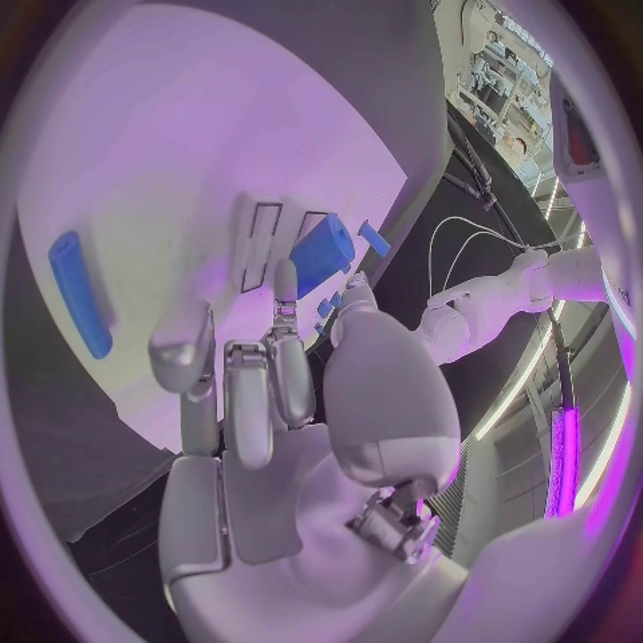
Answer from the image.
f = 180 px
- distance camera point [269, 177]
No need to be exact.
- Approximately 92 millimeters
- Check whether the distance from the camera to point [414, 188] exceeds 600 millimeters. (Y/N)
- N
- Find which of point [236, 279] and point [316, 314] lies farther from the camera.
- Point [316, 314]
- Of point [209, 271] and point [386, 231], which sits deeper in the scene?
- Point [386, 231]
- Give me the depth of point [224, 283]. No need to be exact.
- Approximately 118 millimeters
- How far would I have to move to get from point [386, 231] to point [316, 314] in a straight line? No need to be exact.
- Approximately 205 millimeters
